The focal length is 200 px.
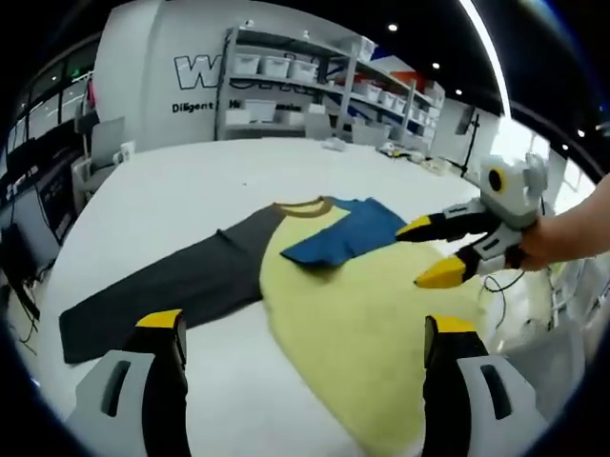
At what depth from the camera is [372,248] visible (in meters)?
0.344

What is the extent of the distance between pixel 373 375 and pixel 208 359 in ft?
0.558

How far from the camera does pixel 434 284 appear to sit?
0.150 m

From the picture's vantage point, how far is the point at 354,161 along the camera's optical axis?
0.883 m

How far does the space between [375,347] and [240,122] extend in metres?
2.175

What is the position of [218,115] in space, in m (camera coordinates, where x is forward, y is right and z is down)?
(2.003, -1.092, -1.358)

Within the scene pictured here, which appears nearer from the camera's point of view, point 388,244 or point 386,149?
point 388,244

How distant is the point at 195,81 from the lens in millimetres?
1662

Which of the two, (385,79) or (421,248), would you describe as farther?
(385,79)

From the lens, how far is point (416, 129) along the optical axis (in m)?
3.938

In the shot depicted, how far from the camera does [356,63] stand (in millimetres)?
2051

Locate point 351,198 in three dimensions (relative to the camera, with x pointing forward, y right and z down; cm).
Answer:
(51.3, 10.9, -7.6)

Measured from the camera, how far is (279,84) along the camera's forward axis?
7.358ft

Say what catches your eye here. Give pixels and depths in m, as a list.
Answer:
- collar [303,206]: 0.430 m
- table [191,181]: 0.464 m

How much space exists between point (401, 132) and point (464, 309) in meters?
3.717

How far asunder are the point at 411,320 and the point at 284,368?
0.175 metres

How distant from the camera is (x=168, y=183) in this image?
17.38 inches

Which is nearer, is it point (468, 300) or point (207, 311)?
point (207, 311)
